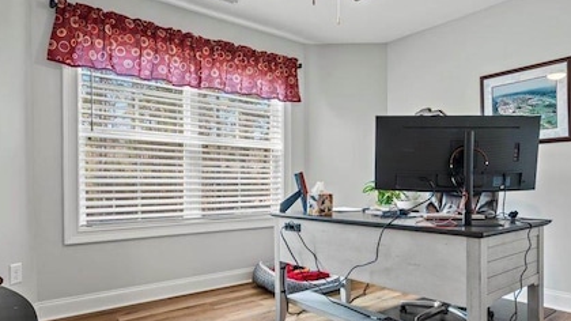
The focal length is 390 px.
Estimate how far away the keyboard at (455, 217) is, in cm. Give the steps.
Opposite edges: (422, 216), (488, 216)
Actual span: about 35.2 cm
Span in pixels = 488 - 422 = 66 px
Distance from the camera = focal length * actual span / span in pixels = 390 * 35.2 / 66 = 208.0 cm
